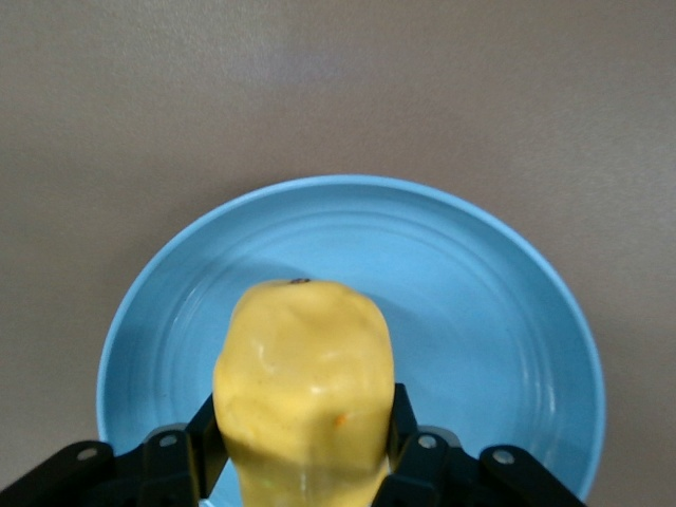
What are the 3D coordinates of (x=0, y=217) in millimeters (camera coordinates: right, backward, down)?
(-147, -175, -16)

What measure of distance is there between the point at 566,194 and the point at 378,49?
0.315 feet

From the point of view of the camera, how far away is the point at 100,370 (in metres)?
0.160

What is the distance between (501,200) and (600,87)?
0.187 ft

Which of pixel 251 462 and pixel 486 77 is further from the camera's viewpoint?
pixel 486 77

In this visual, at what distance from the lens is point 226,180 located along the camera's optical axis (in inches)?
6.66

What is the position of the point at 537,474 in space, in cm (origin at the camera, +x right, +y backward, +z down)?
(4.8, -9.9, 5.4)

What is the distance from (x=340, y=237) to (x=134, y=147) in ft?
0.306

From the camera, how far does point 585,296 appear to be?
0.174 m

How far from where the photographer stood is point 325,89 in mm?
162

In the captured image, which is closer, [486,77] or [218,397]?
[218,397]

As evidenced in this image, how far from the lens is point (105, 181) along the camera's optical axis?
0.171 metres

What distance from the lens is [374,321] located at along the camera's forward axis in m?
0.135

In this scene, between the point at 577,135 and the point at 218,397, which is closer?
the point at 218,397

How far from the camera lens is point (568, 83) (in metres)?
0.159

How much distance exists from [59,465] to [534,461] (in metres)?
0.121

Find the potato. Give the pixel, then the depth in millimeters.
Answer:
(304, 386), 122 millimeters

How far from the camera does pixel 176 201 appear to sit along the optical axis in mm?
171
